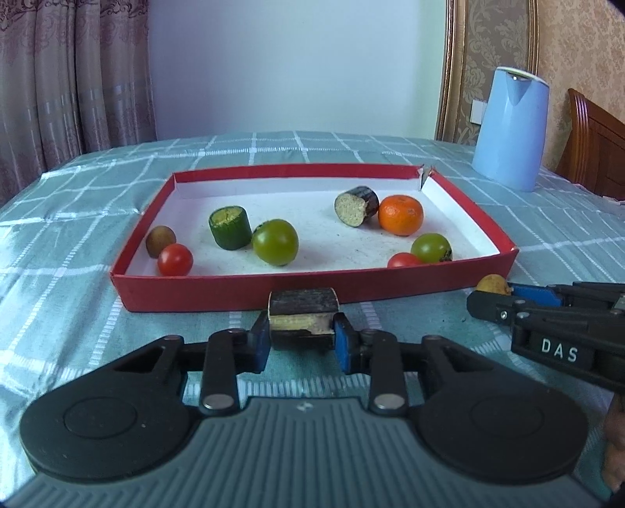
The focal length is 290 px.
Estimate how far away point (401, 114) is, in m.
1.025
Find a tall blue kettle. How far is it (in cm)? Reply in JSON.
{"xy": [510, 129], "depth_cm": 41.0}
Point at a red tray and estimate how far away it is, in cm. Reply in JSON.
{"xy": [242, 291], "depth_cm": 17.4}
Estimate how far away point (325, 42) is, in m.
0.911
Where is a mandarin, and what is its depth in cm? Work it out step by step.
Location: (400, 215)
Endpoints: (377, 215), (424, 215)
Size in the image = 424 - 377 = 47 px
Real size ≈ 4.5 cm
Depth = focal length * real size / size in the image = 290 * 4.5 / 47 = 27.8 cm
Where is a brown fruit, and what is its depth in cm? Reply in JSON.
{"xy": [160, 240], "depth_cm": 21.7}
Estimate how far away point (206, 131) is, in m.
1.163
